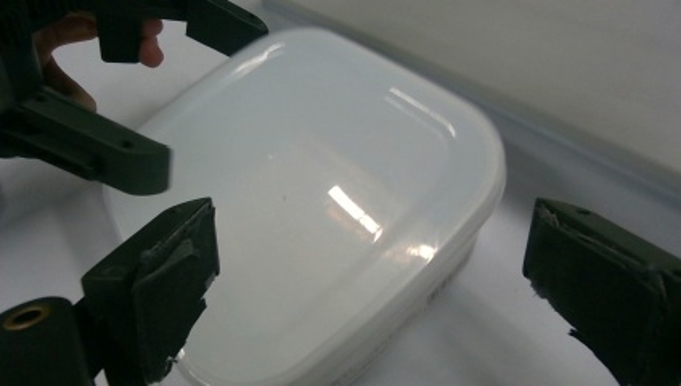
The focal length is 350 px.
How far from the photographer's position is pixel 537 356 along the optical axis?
0.128 metres

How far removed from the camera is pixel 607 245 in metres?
0.070

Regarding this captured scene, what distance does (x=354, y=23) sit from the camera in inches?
9.08

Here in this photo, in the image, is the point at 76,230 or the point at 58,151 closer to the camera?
the point at 58,151

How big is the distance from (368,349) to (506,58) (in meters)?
0.155

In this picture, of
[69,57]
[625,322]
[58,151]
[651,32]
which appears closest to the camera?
[625,322]

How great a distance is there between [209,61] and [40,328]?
26.0 centimetres

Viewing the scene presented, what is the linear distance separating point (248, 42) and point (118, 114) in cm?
14.9

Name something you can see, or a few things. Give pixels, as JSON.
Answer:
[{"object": "box", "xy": [322, 161]}]

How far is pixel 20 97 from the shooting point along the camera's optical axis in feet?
0.346

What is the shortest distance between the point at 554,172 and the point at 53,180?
0.309m

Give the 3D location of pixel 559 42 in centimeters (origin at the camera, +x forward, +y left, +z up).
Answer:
(17.3, -11.0, 7.5)

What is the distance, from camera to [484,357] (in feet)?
0.431

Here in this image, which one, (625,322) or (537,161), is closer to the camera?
(625,322)

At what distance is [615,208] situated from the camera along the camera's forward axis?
0.147 metres

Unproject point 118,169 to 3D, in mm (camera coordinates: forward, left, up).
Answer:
(107, 68, 7)

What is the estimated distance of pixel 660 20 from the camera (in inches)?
6.54

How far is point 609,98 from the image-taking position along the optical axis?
152mm
